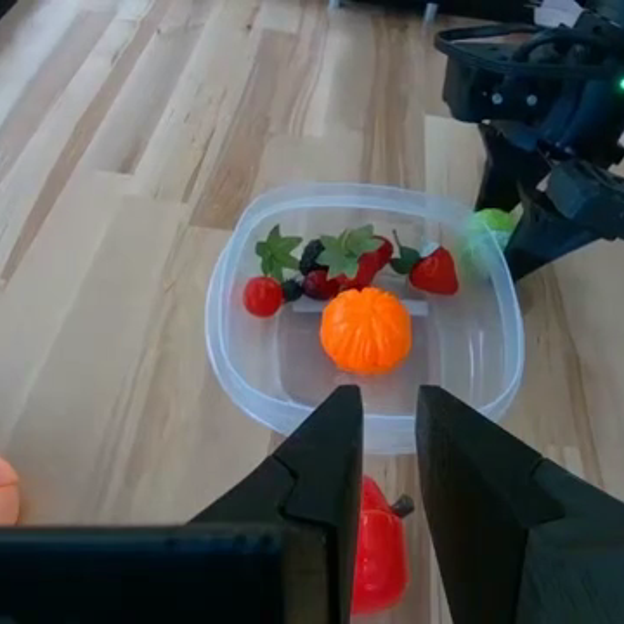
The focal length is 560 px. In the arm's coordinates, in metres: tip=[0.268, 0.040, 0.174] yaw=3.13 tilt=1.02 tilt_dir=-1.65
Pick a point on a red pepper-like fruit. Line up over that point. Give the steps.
Red pepper-like fruit: pixel (378, 541)
Spot straight below the gripper: (330, 615)
Offset right in the picture ≈ 0.018 m
Offset up in the picture ≈ 0.022 m
Picture right, in the arm's axes = (cos(yaw), sin(yaw)) = (cos(3.13), sin(3.13)) = (-1.000, 0.012)
Picture up, in the arm's axes = (-sin(yaw), cos(yaw)) = (-0.012, -1.000)
Move = offset right × picture right + offset up × picture up = 0.018 × (-1.000, 0.012) + 0.022 × (-0.012, -1.000) = (-0.018, -0.022) m
Goal = tip + move = (0.268, 0.040) + (-0.018, -0.022) = (0.250, 0.018) m
Length of the move = √((-0.018)² + (-0.022)²) = 0.028 m
Lined up already (within 0.02 m)? 0.028 ≥ 0.02, so no
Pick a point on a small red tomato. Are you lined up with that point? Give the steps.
Small red tomato: pixel (264, 297)
Spot straight below the gripper: (330, 615)
Offset right in the picture ≈ -0.045 m
Offset up in the picture ≈ 0.169 m
Picture right, in the arm's axes = (cos(yaw), sin(yaw)) = (cos(3.13), sin(3.13)) = (-1.000, 0.012)
Picture up, in the arm's axes = (-sin(yaw), cos(yaw)) = (-0.012, -1.000)
Move = offset right × picture right + offset up × picture up = -0.045 × (-1.000, 0.012) + 0.169 × (-0.012, -1.000) = (0.043, -0.170) m
Goal = tip + move = (0.268, 0.040) + (0.043, -0.170) = (0.311, -0.130) m
Length of the move = √(0.043² + (-0.170)²) = 0.175 m
Lined up (within 0.02 m)? 0.175 ≥ 0.02, so no
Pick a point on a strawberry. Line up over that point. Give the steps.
Strawberry: pixel (435, 271)
Spot straight below the gripper: (330, 615)
Offset right in the picture ≈ 0.061 m
Offset up in the picture ≈ 0.191 m
Picture right, in the arm's axes = (cos(yaw), sin(yaw)) = (cos(3.13), sin(3.13)) = (-1.000, 0.012)
Picture up, in the arm's axes = (-sin(yaw), cos(yaw)) = (-0.012, -1.000)
Move = offset right × picture right + offset up × picture up = 0.061 × (-1.000, 0.012) + 0.191 × (-0.012, -1.000) = (-0.063, -0.190) m
Goal = tip + move = (0.268, 0.040) + (-0.063, -0.190) = (0.205, -0.150) m
Length of the move = √((-0.063)² + (-0.190)²) = 0.200 m
Lined up already (within 0.02 m)? 0.200 ≥ 0.02, so no
